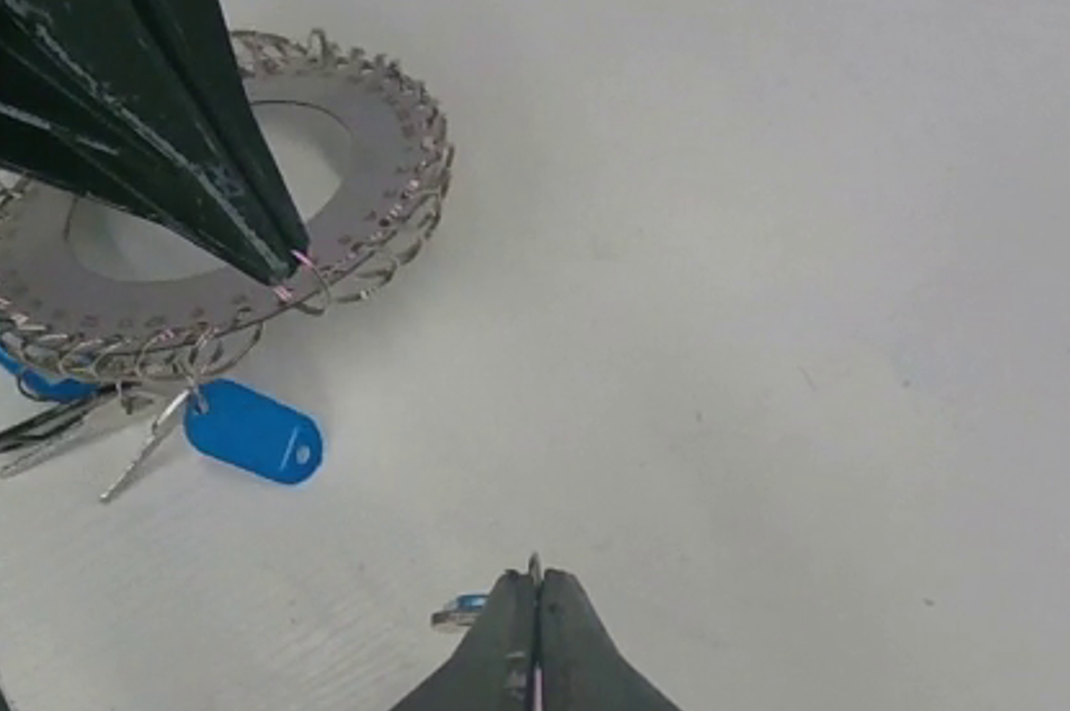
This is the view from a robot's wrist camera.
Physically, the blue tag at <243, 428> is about 4 cm in length.
